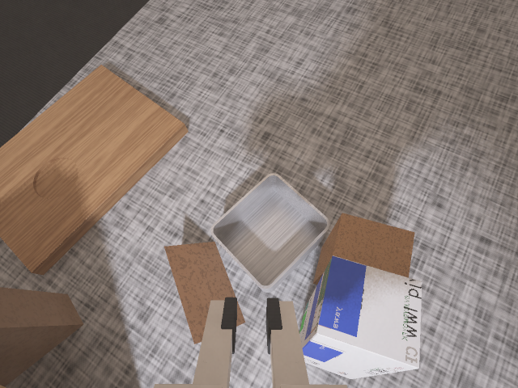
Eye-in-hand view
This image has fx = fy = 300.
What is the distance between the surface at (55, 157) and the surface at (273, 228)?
~25.6 cm
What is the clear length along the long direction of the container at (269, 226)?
~7.8 cm
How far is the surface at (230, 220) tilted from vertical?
~0 degrees
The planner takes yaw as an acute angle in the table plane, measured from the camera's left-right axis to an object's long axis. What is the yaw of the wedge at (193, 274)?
~67 degrees
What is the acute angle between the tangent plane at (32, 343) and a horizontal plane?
~90 degrees
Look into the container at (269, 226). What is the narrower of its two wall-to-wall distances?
~7.0 cm
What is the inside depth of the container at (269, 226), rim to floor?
~4.1 cm
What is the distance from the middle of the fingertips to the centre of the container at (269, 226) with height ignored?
~7.0 cm
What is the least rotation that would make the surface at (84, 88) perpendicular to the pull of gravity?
~0 degrees
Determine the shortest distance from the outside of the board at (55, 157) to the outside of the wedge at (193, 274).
~9.7 cm
